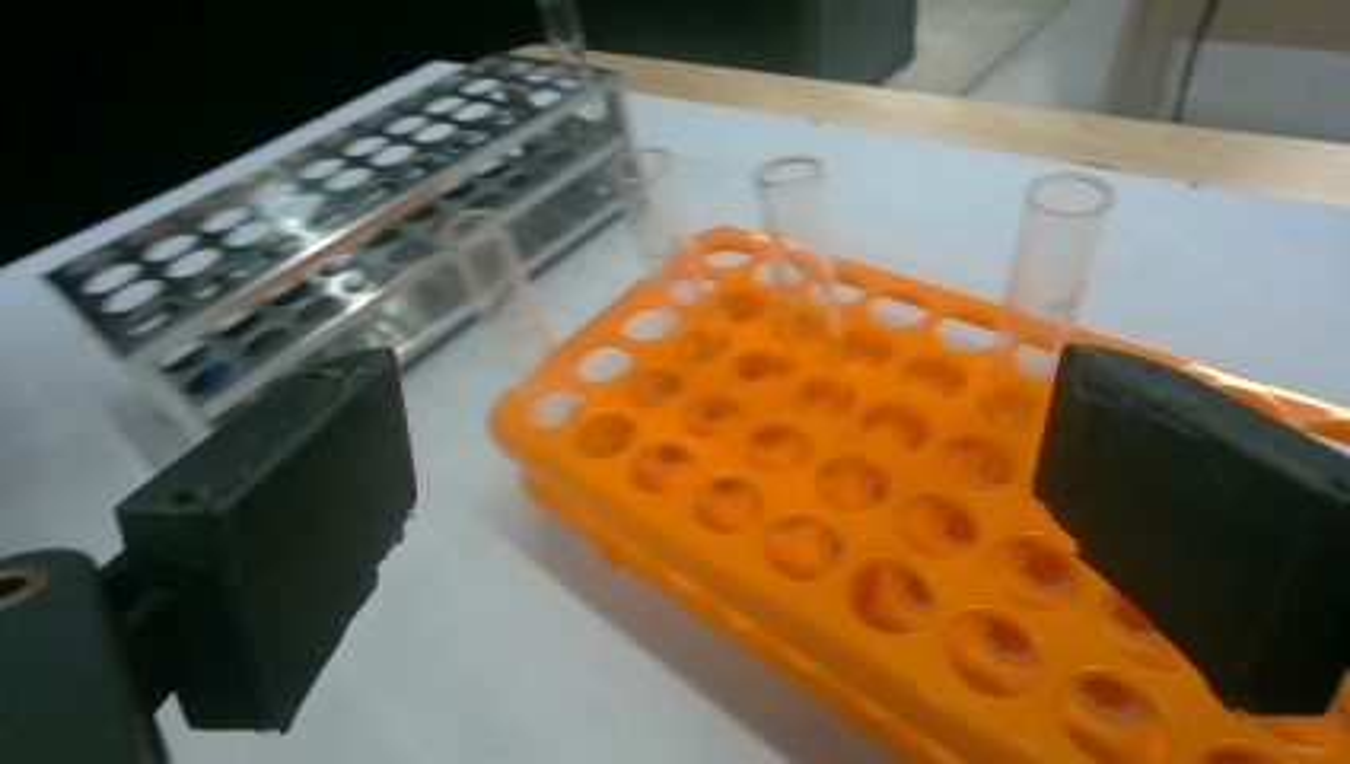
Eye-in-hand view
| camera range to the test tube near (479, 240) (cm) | 16.5 |
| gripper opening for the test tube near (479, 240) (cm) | 1.5 |
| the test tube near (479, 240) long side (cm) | 4.5 |
